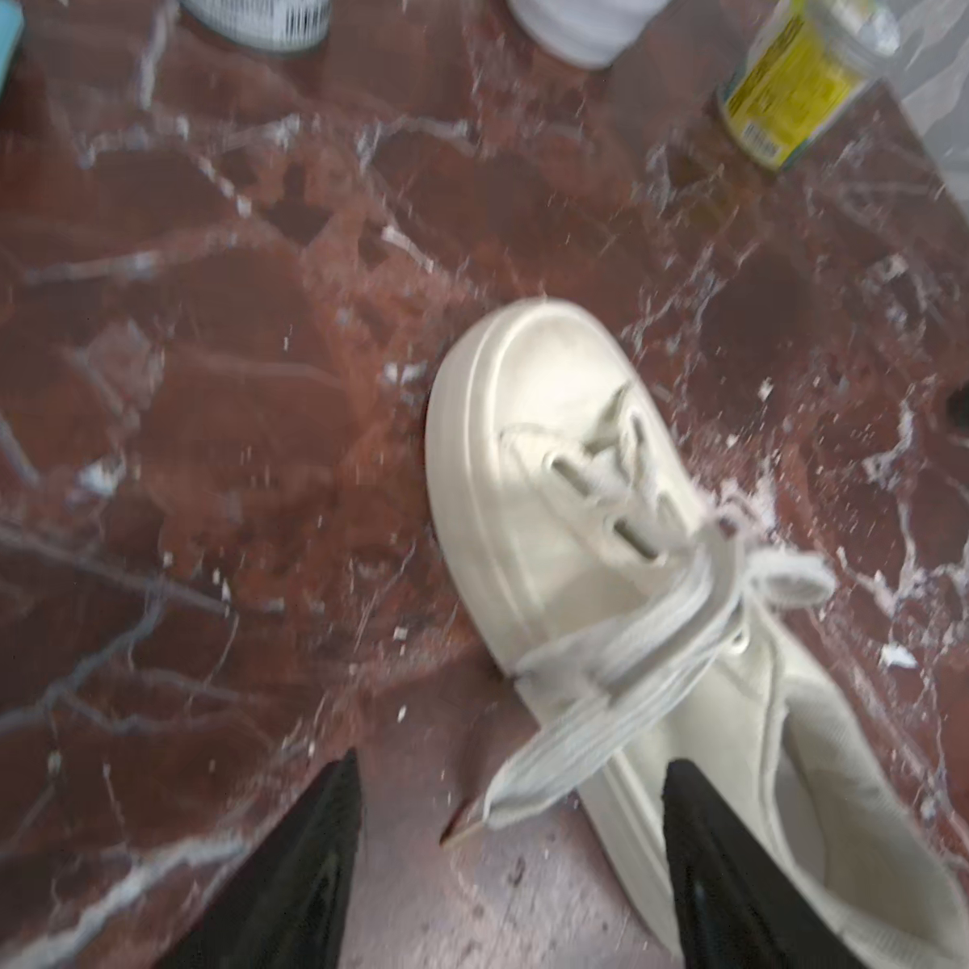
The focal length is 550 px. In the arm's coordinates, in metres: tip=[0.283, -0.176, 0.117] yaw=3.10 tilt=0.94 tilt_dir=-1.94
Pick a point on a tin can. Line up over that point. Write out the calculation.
Tin can: at (822, 48)
Spot straight below the gripper: (377, 766)
Gap right in the picture ≈ 0.232 m
Gap up in the picture ≈ 0.384 m
Picture right, in the arm's axes = (cos(yaw), sin(yaw)) = (cos(3.10), sin(3.10)) = (-0.999, 0.042)
Picture up, in the arm's axes = (-sin(yaw), cos(yaw)) = (-0.042, -0.999)
Move = gap right × picture right + gap up × picture up = 0.232 × (-0.999, 0.042) + 0.384 × (-0.042, -0.999) = (-0.248, -0.374) m
New position = tip + move = (0.283, -0.176) + (-0.248, -0.374) = (0.035, -0.550) m
Distance to move = √((-0.248)² + (-0.374)²) = 0.449 m
Lined up before the move (within 0.02 m)? 0.449 ≥ 0.02, so no
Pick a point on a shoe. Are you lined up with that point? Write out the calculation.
Shoe: at (622, 587)
Spot straight below the gripper: (377, 766)
Gap right in the picture ≈ 0.063 m
Gap up in the picture ≈ 0.050 m
Picture right, in the arm's axes = (cos(yaw), sin(yaw)) = (cos(3.10), sin(3.10)) = (-0.999, 0.042)
Picture up, in the arm's axes = (-sin(yaw), cos(yaw)) = (-0.042, -0.999)
Move = gap right × picture right + gap up × picture up = 0.063 × (-0.999, 0.042) + 0.050 × (-0.042, -0.999) = (-0.065, -0.047) m
New position = tip + move = (0.283, -0.176) + (-0.065, -0.047) = (0.218, -0.223) m
Distance to move = √((-0.065)² + (-0.047)²) = 0.080 m
Lined up (within 0.02 m)? 0.080 ≥ 0.02, so no
